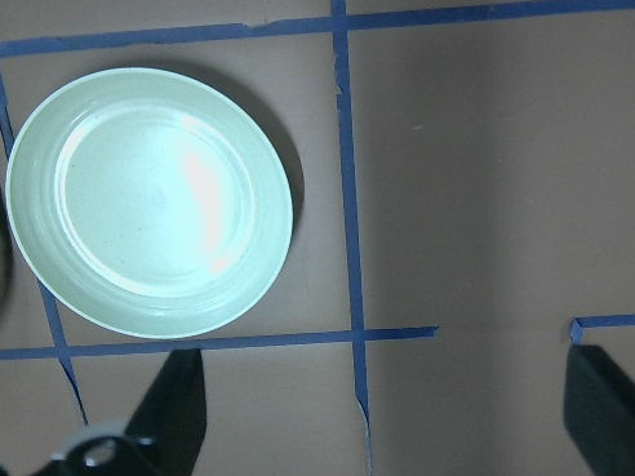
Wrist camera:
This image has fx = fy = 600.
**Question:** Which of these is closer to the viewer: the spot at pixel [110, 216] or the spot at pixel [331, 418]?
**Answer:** The nearer one is the spot at pixel [110, 216].

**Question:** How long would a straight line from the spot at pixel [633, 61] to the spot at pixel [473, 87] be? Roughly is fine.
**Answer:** 106 mm or so.

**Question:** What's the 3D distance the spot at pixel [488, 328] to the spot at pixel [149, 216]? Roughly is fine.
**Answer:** It's about 270 mm.

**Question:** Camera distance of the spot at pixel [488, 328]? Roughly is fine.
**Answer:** Approximately 467 mm.

